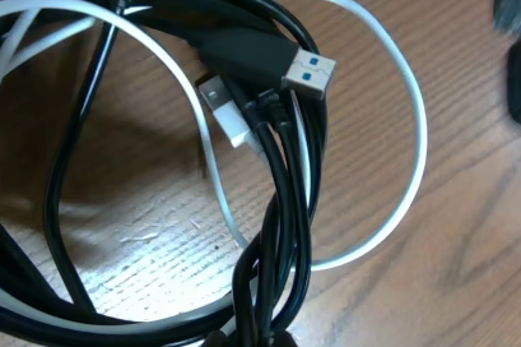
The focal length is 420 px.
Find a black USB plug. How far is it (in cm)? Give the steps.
Position in the image: (252, 55)
Opposite edges: (203, 39), (329, 80)
Apparent size = √((329 - 203)² + (80 - 39)²) = 133 px
Actual size ≈ 4.0 cm
Depth = focal length · actual size / apparent size = 420 · 4.0 / 133 = 12.6 cm
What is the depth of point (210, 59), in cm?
12.5
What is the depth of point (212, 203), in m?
0.16
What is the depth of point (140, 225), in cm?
14.9
